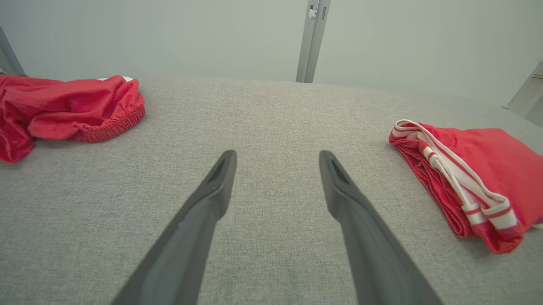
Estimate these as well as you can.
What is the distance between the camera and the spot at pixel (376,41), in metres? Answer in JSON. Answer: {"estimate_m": 0.688}
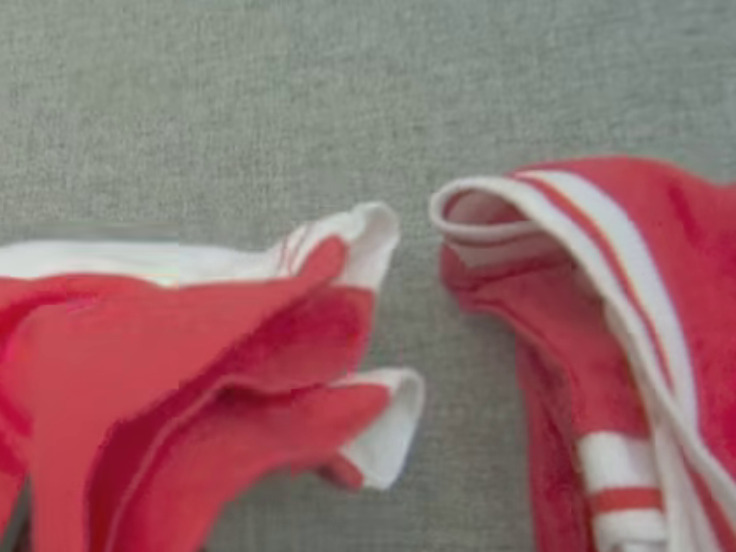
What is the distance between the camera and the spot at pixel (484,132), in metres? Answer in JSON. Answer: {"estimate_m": 0.206}
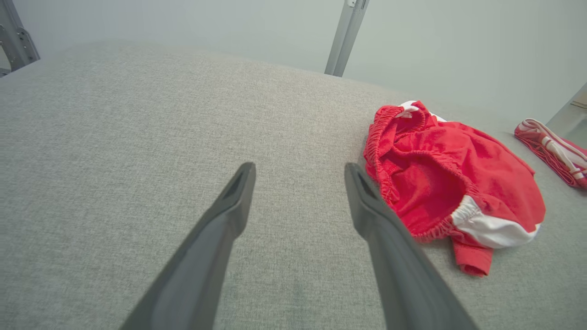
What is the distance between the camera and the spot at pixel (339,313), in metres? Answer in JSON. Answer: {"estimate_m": 0.152}
